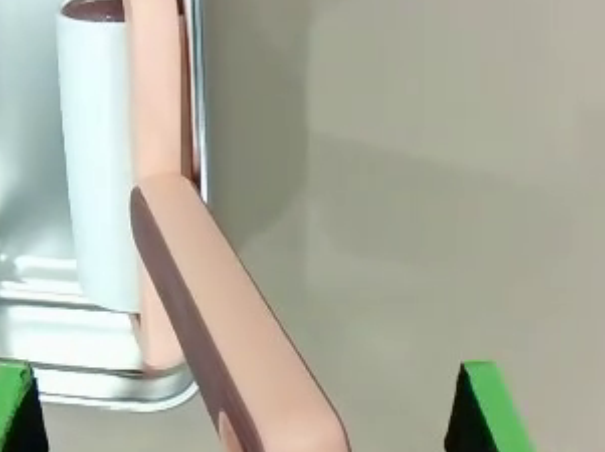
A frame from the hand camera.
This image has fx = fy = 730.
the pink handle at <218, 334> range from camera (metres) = 0.14
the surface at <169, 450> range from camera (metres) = 0.34
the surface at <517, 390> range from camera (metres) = 0.31
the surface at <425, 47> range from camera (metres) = 0.24
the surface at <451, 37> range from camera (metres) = 0.24
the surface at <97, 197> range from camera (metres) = 0.22
